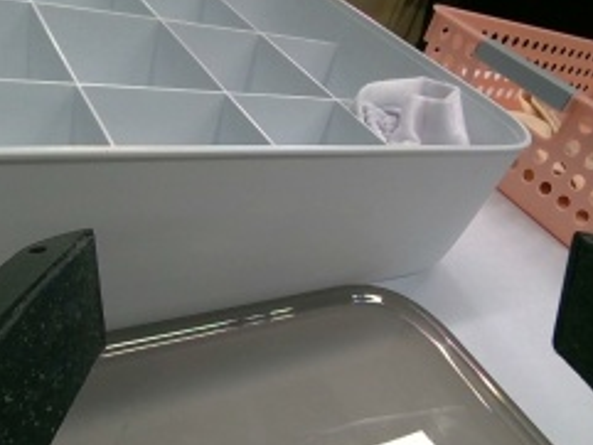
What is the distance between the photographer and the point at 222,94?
0.23 m

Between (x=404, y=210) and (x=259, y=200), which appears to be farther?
(x=404, y=210)

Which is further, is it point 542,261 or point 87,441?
point 542,261

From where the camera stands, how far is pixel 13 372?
0.215ft

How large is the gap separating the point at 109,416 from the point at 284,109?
15.5cm

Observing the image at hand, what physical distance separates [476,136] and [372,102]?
0.183 ft

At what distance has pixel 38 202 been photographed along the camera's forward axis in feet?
0.41

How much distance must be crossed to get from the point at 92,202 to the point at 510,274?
0.24 m

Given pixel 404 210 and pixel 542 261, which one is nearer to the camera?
pixel 404 210

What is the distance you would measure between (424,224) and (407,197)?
29mm

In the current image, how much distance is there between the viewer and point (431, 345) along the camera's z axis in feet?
0.73

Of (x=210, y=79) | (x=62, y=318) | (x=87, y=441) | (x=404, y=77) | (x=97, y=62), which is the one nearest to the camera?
(x=62, y=318)

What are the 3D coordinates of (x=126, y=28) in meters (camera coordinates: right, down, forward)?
(-0.085, -0.097, 0.269)

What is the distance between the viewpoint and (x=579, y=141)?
13.11 inches

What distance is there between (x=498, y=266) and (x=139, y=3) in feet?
0.81

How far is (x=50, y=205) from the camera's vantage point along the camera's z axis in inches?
4.97

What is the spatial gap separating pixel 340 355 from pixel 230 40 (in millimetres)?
191

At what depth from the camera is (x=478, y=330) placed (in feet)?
0.82

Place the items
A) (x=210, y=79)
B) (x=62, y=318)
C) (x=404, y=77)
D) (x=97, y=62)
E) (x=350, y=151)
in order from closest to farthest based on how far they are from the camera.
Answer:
1. (x=62, y=318)
2. (x=350, y=151)
3. (x=210, y=79)
4. (x=97, y=62)
5. (x=404, y=77)

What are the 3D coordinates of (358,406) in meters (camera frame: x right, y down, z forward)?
(0.021, 0.065, 0.185)

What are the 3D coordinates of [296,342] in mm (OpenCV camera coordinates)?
(0, 45, 199)

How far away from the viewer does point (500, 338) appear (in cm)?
25.0

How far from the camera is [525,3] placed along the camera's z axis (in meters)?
1.35
